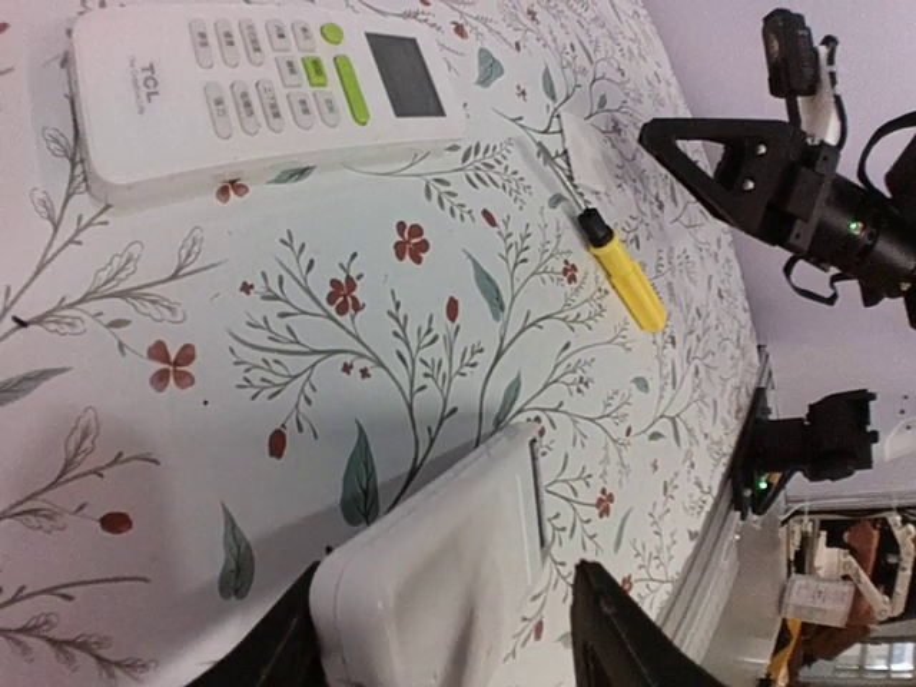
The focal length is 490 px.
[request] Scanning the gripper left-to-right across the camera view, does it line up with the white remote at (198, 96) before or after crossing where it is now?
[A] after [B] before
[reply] B
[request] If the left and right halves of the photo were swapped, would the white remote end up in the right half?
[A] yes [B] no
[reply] A
